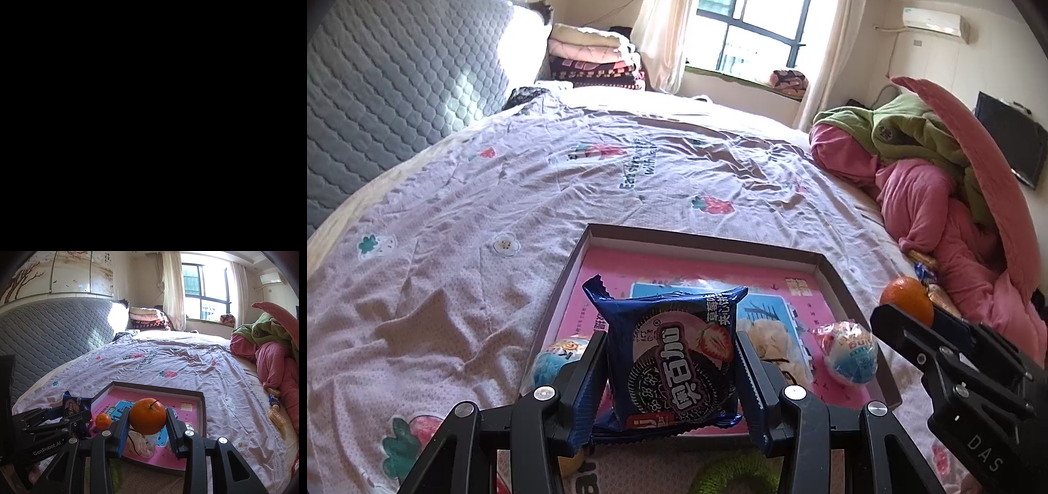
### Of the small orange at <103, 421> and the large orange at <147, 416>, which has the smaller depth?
large orange

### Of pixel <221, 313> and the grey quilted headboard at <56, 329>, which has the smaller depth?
grey quilted headboard at <56, 329>

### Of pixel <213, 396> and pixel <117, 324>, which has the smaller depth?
pixel <213, 396>

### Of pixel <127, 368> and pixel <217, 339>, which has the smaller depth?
pixel <127, 368>

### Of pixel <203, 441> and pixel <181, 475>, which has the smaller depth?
pixel <203, 441>

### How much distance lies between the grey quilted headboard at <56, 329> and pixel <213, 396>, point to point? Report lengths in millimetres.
1007

